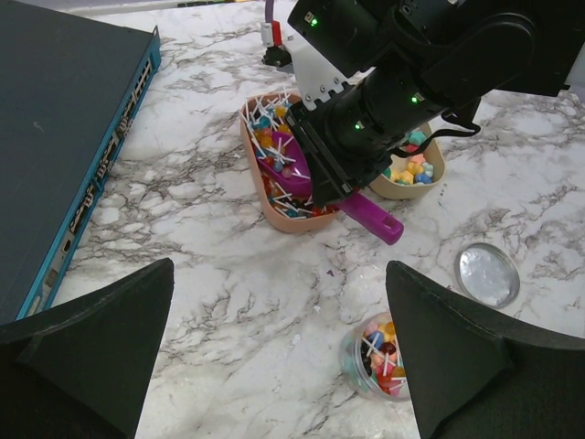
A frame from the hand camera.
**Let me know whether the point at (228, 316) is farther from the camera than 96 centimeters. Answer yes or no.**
No

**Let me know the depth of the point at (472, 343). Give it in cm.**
7.8

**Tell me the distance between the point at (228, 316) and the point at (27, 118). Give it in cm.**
31.9

